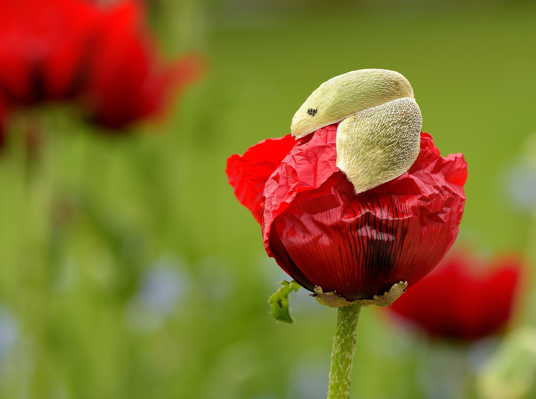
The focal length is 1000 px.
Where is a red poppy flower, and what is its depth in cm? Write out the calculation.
Position in the image: (349, 218)
Endpoints: (234, 192), (456, 232)
Size in pixels = sqrt((456 - 234)**2 + (232 - 192)**2) = 226 px
True size ~ 6.2 cm
Depth = focal length * true size / size in pixels = 1000 * 6.2 / 226 = 27.4 cm
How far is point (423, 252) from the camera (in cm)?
27.3
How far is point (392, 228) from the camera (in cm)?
27.3
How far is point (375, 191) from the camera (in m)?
0.279
